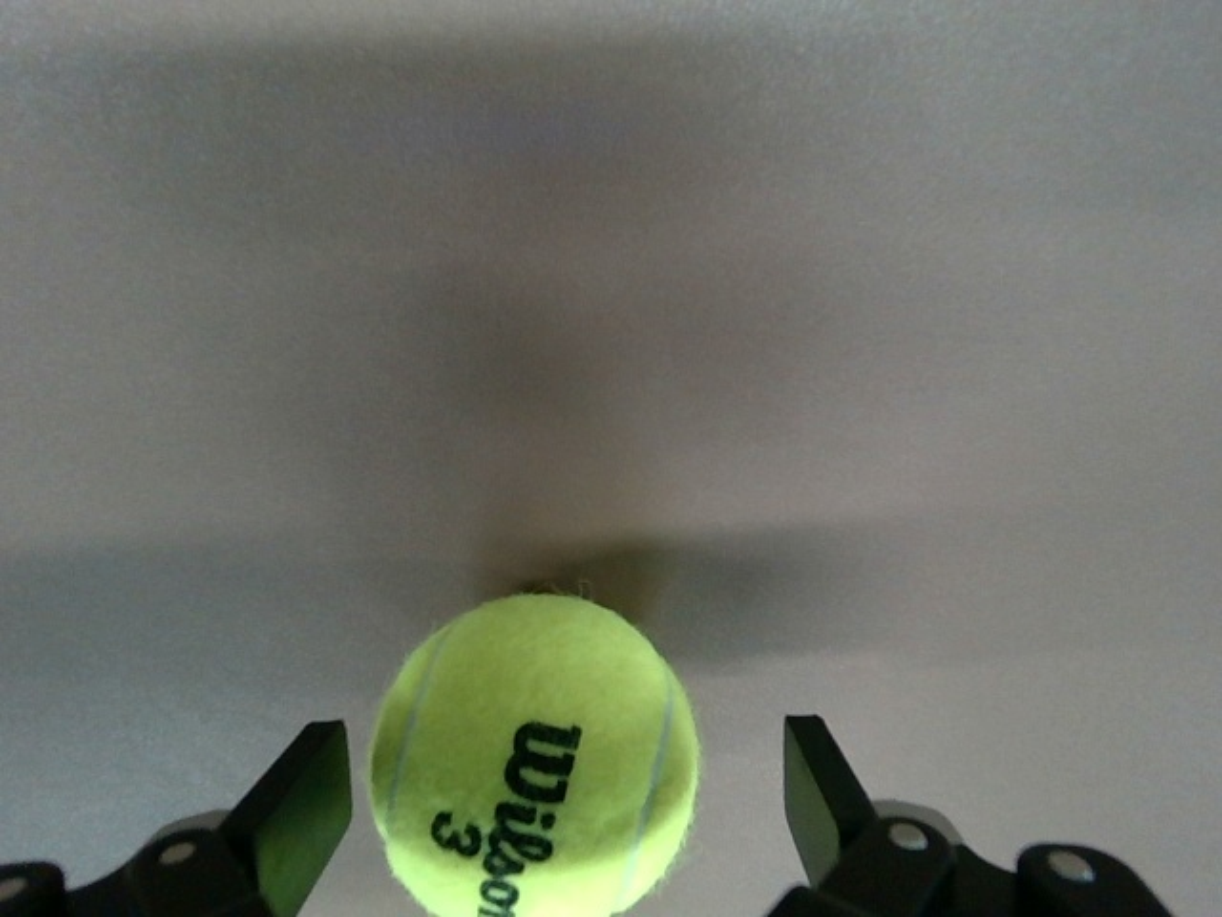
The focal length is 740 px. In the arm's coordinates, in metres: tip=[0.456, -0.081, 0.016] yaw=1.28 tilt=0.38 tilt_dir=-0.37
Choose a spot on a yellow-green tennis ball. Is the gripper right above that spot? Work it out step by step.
Yellow-green tennis ball: at (537, 759)
Where the gripper would land: (574, 650)
Offset right in the picture: about -0.002 m
Offset up in the picture: about 0.025 m (measured parallel to the ground, though from here the point appears below the landing spot)
Picture right, in the arm's axes = (cos(yaw), sin(yaw)) = (cos(1.28), sin(1.28)) = (0.287, 0.958)
Picture up, in the arm's axes = (-sin(yaw), cos(yaw)) = (-0.958, 0.287)
Move = offset right * picture right + offset up * picture up = -0.002 * (0.287, 0.958) + 0.025 * (-0.958, 0.287) = (-0.025, 0.005) m
New position = tip + move = (0.456, -0.081) + (-0.025, 0.005) = (0.431, -0.076) m
Length of the move = sqrt((-0.025)^2 + 0.005^2) = 0.025 m
Lined up (within 0.02 m)? 0.025 >= 0.02, so no
